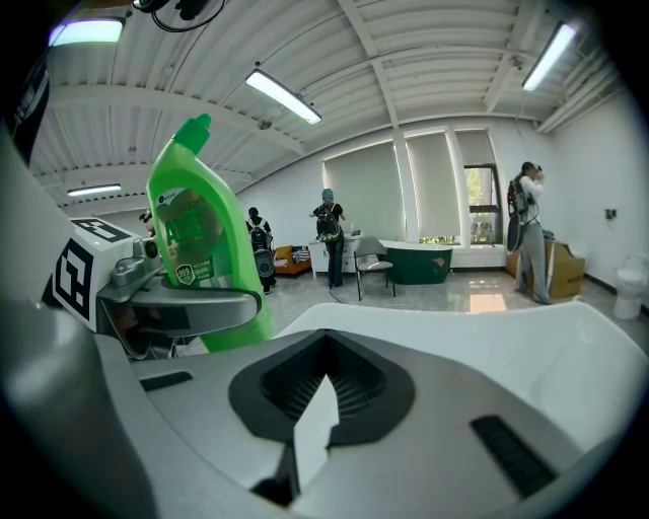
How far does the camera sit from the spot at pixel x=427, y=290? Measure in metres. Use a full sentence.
In camera coordinates, the spot at pixel x=427, y=290 has a depth of 1.81 metres.
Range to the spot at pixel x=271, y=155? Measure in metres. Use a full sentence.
The image puts the spot at pixel x=271, y=155 at a depth of 2.95 metres.
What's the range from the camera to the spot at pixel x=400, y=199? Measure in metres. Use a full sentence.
From the lens, the spot at pixel x=400, y=199 is about 2.48 metres away.
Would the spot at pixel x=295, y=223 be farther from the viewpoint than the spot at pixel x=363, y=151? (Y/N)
Y
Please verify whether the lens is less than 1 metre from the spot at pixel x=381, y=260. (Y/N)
N
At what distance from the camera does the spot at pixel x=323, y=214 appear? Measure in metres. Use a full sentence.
The spot at pixel x=323, y=214 has a depth from the camera of 2.12 metres.
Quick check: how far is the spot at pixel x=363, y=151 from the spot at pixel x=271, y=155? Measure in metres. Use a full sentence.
A straight line from the spot at pixel x=363, y=151 to the spot at pixel x=271, y=155 would be 2.00 metres long.
